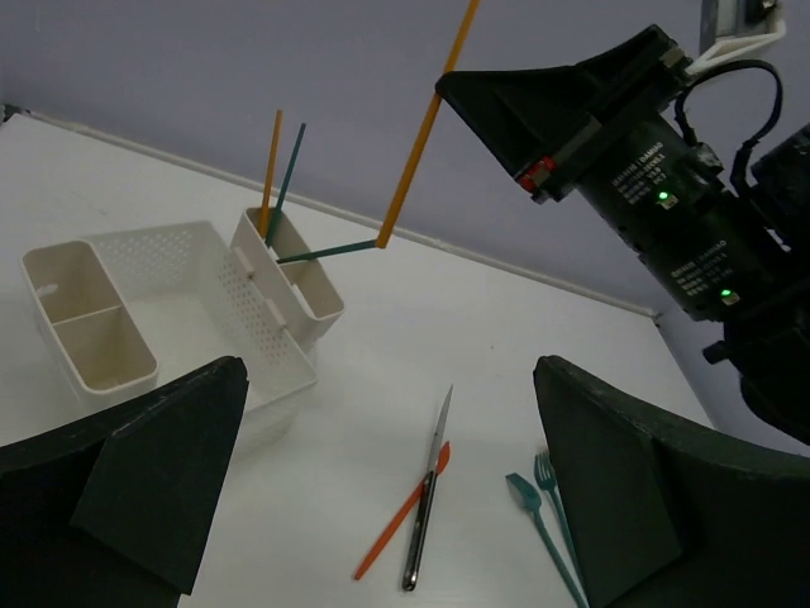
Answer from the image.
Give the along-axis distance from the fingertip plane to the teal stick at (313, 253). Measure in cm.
23.1 centimeters
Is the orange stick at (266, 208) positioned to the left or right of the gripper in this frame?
left
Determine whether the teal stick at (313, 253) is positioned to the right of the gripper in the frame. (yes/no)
no
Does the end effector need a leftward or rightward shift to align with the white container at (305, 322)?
left
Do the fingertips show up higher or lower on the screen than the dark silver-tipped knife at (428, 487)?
higher
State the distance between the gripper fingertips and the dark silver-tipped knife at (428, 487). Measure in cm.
38.8 centimeters
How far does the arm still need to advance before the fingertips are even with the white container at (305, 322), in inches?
6.6 inches
